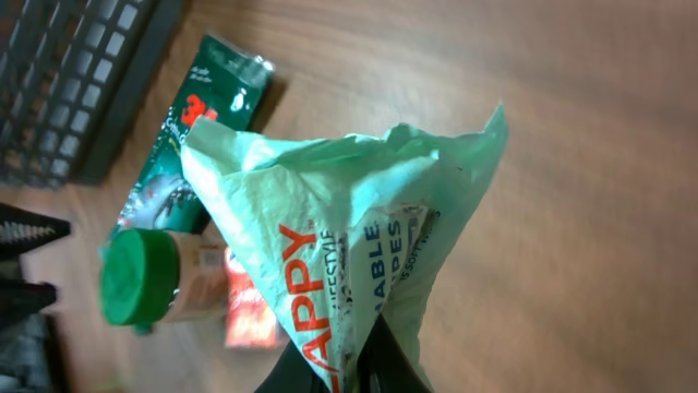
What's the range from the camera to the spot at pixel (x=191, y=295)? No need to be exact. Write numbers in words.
Two hundred forty-five millimetres.
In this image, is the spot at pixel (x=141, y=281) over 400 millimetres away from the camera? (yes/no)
No.
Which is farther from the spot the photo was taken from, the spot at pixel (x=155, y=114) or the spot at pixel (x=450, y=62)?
The spot at pixel (x=155, y=114).
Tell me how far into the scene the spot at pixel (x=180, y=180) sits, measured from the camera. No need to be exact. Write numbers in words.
Three hundred forty-two millimetres.
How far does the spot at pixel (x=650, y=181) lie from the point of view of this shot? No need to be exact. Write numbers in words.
One hundred fifty-two millimetres.
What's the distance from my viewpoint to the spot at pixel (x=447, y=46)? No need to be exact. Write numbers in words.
Two hundred twenty-two millimetres.
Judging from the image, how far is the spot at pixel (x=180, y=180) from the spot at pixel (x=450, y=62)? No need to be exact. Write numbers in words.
Two hundred sixty-six millimetres.
